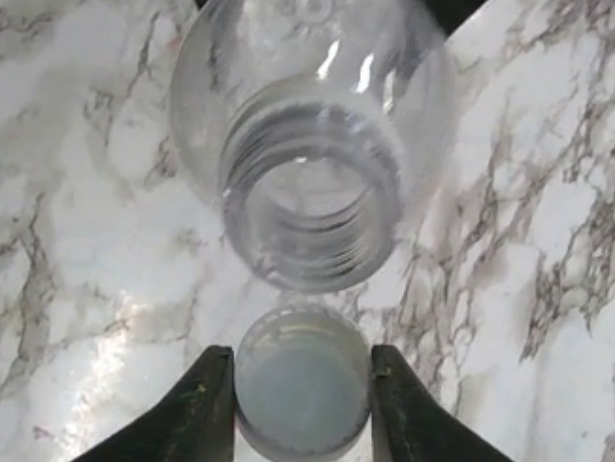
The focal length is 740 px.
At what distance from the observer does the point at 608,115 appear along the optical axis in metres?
0.490

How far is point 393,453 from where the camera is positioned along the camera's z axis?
0.291 feet

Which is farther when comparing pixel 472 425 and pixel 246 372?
pixel 472 425

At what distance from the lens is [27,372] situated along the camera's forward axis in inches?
15.40

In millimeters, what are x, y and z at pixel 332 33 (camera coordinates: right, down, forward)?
(4, -33, 127)

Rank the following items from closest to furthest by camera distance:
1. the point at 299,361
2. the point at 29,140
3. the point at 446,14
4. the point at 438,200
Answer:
the point at 299,361, the point at 446,14, the point at 29,140, the point at 438,200

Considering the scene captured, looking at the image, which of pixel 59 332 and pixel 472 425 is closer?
pixel 59 332

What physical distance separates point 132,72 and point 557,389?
0.343m

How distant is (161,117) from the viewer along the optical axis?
401 mm

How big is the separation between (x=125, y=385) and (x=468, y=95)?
265 millimetres

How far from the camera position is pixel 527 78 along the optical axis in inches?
18.42

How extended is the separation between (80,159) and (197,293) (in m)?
0.095

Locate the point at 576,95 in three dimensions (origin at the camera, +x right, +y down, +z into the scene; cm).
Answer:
(17.5, -8.8, 48.0)

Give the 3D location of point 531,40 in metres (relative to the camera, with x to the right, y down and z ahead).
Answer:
(0.141, -0.120, 0.466)

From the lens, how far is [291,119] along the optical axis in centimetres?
11.6

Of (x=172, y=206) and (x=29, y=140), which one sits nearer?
(x=29, y=140)

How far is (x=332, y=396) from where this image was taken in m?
0.141

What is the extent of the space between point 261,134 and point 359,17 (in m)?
0.030

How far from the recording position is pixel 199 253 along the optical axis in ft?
1.358

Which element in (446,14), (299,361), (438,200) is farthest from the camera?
(438,200)

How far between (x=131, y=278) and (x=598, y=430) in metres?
0.344

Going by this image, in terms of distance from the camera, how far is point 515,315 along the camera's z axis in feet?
1.586

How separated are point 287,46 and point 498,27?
1.196 feet
